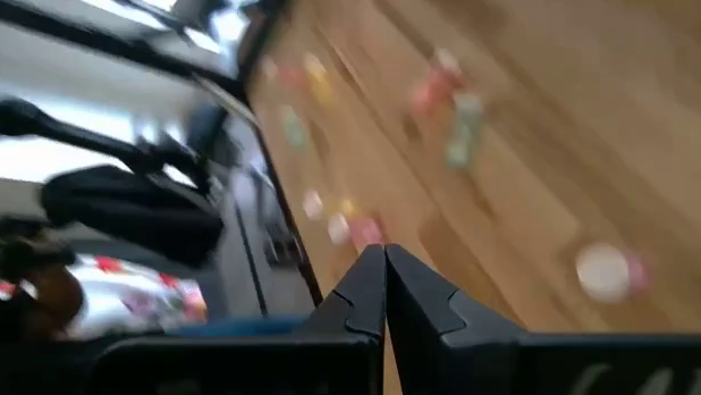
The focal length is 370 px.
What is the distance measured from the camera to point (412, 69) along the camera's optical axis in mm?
438

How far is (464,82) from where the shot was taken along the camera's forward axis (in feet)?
1.24

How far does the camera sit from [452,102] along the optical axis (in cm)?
38.7

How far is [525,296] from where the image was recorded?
0.31 m

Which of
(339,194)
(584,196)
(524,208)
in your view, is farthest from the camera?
(339,194)

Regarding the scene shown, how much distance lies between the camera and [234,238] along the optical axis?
262.9 centimetres

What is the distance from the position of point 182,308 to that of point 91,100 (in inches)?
80.38

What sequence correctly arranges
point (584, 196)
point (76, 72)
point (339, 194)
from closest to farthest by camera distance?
point (584, 196)
point (339, 194)
point (76, 72)

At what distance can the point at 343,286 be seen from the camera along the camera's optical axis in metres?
0.08

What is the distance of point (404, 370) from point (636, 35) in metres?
0.32

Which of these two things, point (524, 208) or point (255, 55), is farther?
point (255, 55)

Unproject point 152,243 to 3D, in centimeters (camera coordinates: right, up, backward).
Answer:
(-89.5, -20.8, -166.2)

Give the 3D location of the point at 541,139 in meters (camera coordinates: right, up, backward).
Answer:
(0.164, 0.050, -0.312)

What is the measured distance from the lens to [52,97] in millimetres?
2965

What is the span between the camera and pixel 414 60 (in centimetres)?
43.7

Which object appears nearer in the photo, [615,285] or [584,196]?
[615,285]

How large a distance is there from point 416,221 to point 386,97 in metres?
0.17

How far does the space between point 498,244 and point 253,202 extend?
2.29 m

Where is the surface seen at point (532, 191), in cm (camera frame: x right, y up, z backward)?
(15.6, 0.5, -31.2)

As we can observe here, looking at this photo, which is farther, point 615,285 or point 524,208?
point 524,208

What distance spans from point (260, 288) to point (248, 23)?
179.7 cm

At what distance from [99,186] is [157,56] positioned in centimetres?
114.3

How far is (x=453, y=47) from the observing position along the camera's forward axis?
39.5 cm
